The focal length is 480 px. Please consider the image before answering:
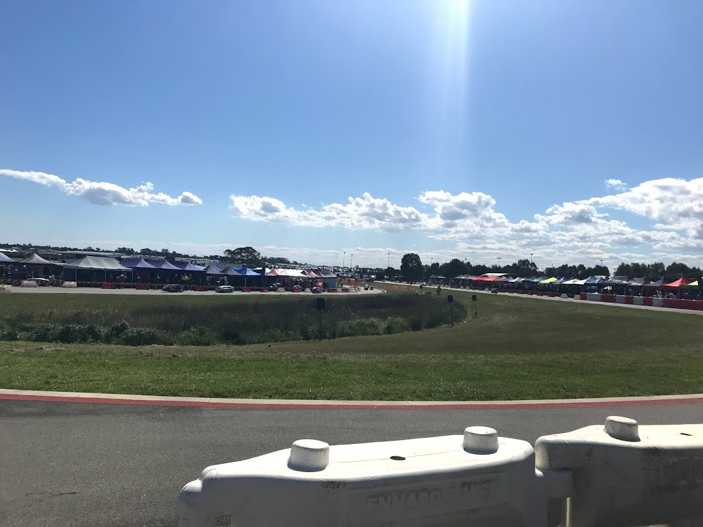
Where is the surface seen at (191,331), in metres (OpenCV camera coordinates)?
(-7.76, 3.32, 23.52)

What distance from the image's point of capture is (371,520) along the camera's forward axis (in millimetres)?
2516

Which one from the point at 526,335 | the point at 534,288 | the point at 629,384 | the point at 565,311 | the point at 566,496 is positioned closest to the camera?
the point at 566,496

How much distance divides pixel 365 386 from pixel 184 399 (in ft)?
10.2

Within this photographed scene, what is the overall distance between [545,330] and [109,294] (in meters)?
38.3

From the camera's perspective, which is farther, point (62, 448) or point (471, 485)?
point (62, 448)

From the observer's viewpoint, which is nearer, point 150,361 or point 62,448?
point 62,448

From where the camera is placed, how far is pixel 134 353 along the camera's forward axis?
13016mm

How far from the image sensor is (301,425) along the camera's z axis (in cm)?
621

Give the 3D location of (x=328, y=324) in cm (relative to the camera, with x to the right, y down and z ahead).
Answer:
(-142, 375, 2986)

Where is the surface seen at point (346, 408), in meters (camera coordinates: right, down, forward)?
(-0.08, 2.13, 7.10)

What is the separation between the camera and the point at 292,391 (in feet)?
26.3

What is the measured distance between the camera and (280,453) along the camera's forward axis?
2.91 metres

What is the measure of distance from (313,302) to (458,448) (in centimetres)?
3782

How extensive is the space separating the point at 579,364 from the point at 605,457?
1068 centimetres

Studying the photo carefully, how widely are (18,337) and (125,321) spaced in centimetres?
597

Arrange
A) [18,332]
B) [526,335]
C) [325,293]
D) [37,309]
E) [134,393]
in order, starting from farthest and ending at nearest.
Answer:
[325,293] → [37,309] → [526,335] → [18,332] → [134,393]

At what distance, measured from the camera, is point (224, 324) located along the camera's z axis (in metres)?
27.0

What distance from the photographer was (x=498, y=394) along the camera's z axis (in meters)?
8.46

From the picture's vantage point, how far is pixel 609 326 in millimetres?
27406

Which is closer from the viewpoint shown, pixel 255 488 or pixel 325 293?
pixel 255 488

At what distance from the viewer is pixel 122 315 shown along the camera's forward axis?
27.1 metres

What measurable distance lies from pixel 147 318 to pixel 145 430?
22.8m
